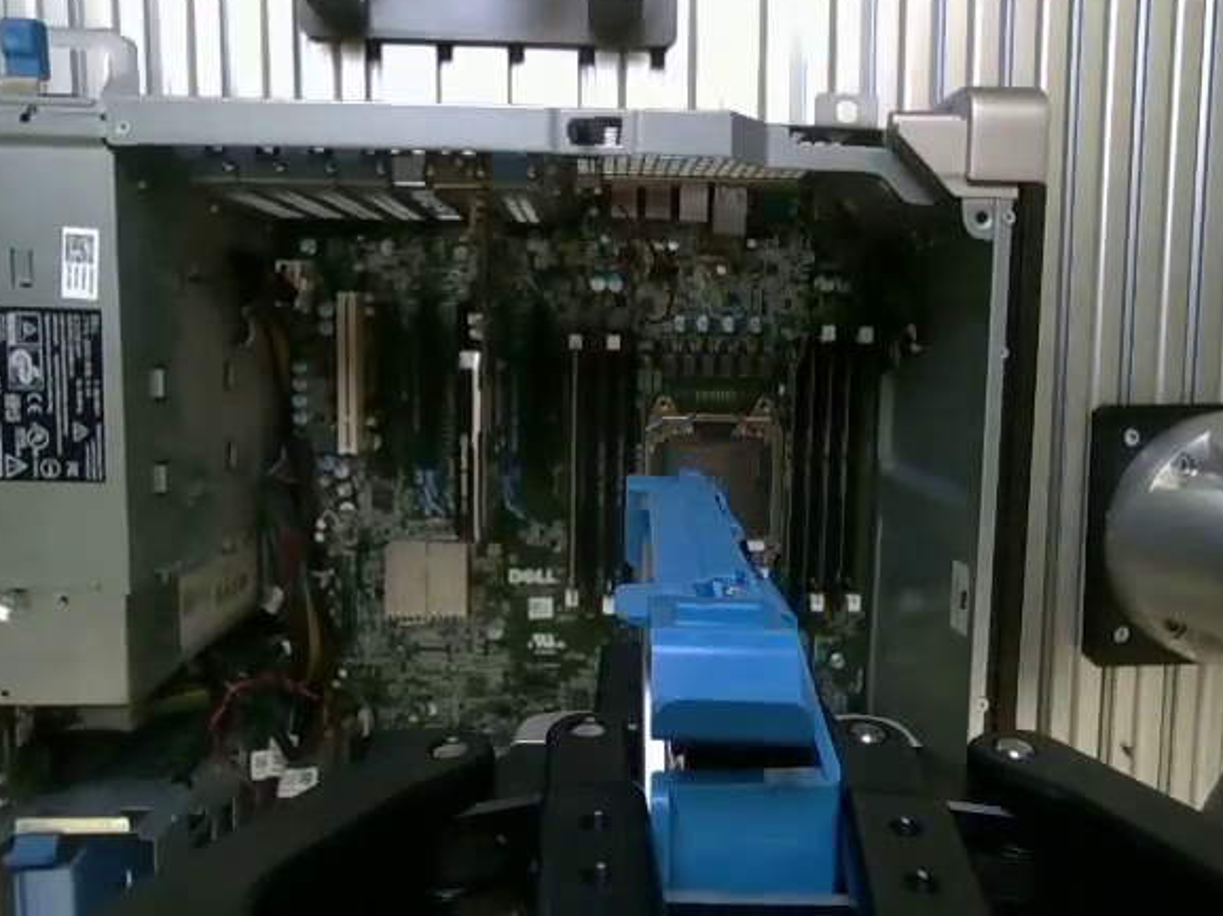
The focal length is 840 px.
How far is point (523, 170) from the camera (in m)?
0.331
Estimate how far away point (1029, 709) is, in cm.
53.0
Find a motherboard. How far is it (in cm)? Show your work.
Location: (466, 578)
Endpoints: (312, 471), (866, 424)
Span in the image = √((866 - 312)² + (471 - 424)²) = 556 px
Real span ≈ 31.3 cm
Depth = focal length × real span / span in the image = 840 × 31.3 / 556 = 47.3 cm
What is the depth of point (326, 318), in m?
0.456
